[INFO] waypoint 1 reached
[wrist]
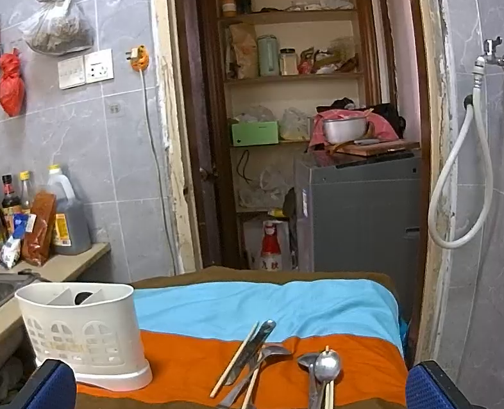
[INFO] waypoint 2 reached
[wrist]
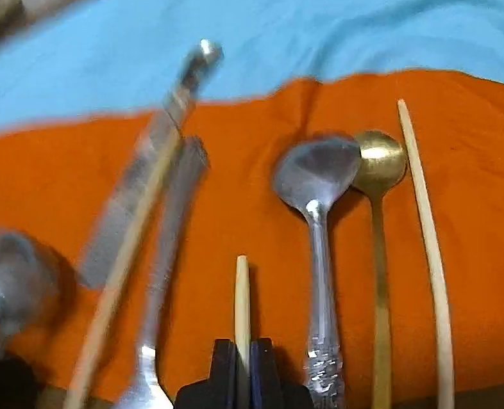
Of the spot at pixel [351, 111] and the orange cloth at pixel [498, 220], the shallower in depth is the orange cloth at pixel [498, 220].
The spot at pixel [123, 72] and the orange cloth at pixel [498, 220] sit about 227 mm from each other.
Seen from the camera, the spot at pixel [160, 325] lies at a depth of 136 mm.
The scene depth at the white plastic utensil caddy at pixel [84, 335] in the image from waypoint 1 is 436 mm.
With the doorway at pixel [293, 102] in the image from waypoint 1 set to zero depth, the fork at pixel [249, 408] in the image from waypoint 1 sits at -1878 mm.
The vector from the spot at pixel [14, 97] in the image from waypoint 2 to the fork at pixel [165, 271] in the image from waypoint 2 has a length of 209 mm.
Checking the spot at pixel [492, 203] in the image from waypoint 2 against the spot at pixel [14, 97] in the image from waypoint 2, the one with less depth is the spot at pixel [492, 203] in the image from waypoint 2.
